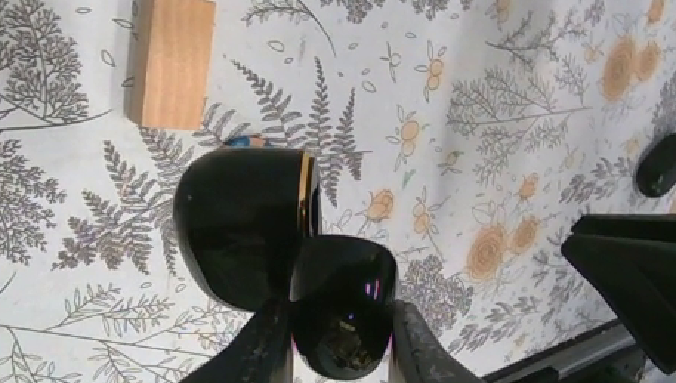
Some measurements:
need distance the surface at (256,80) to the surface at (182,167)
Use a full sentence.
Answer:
A straight line from the surface at (256,80) to the surface at (182,167) would be 50 millimetres long.
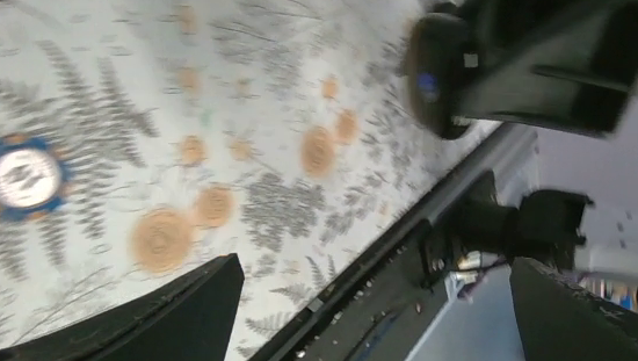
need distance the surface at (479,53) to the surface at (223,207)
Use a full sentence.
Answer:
A straight line from the surface at (479,53) to the surface at (223,207) would be 199 millimetres long.
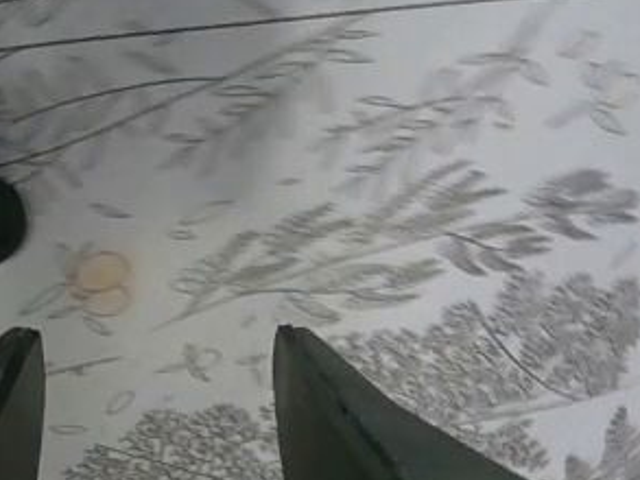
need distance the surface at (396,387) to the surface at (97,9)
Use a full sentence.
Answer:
A straight line from the surface at (396,387) to the surface at (97,9) would be 128 millimetres long.
